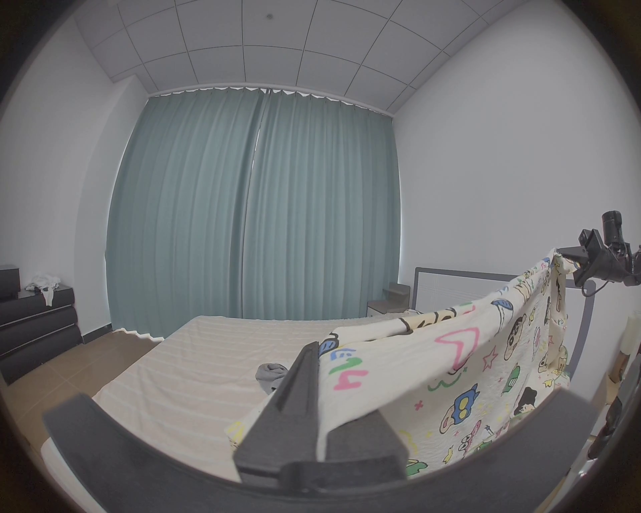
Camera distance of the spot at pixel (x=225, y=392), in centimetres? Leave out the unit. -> 49.0
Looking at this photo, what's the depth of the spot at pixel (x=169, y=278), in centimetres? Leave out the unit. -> 131.5
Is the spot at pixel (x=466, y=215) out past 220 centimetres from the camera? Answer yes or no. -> no
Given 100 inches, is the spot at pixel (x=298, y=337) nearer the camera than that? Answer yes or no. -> yes
